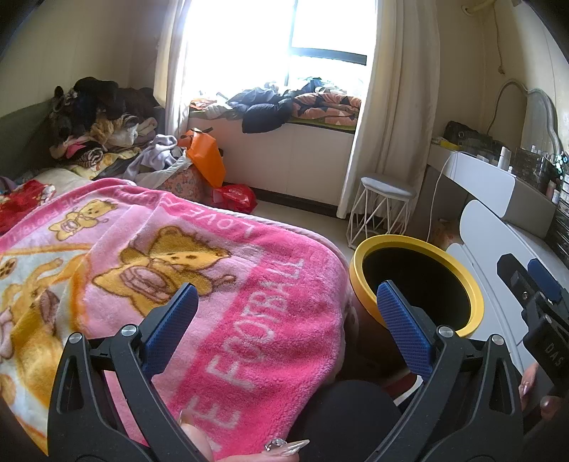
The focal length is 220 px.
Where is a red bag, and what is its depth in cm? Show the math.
Position in the image: (238, 198)
Edge pixels: (212, 199), (255, 199)
Apparent size = 255 - 212 = 43 px
True size ~ 31.9 cm
Distance from the camera = focal length * true size / apparent size = 220 * 31.9 / 43 = 163.2 cm
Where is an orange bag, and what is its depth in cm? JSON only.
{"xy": [200, 145], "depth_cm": 135.7}
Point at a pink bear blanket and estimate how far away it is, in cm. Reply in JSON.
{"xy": [107, 252], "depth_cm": 28.4}
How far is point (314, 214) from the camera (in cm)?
165.5
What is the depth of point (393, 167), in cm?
126.2
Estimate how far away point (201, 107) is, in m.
1.59
